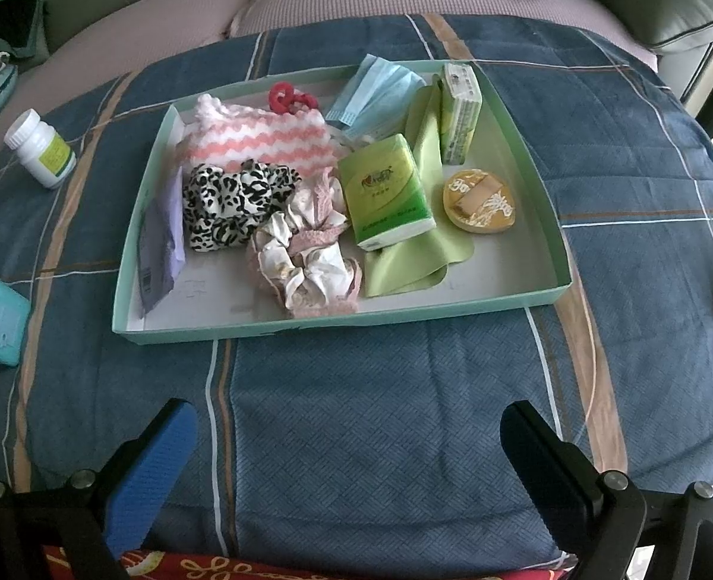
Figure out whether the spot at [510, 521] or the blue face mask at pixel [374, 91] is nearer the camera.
The spot at [510, 521]
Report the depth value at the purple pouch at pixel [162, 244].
Approximately 0.219 metres
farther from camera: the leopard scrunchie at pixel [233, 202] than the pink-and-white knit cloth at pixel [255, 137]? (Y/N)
N
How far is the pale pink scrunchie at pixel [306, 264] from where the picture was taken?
Approximately 0.215 metres
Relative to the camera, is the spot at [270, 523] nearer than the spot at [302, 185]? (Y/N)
Y
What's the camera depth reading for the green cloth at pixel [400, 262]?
Approximately 0.229 metres
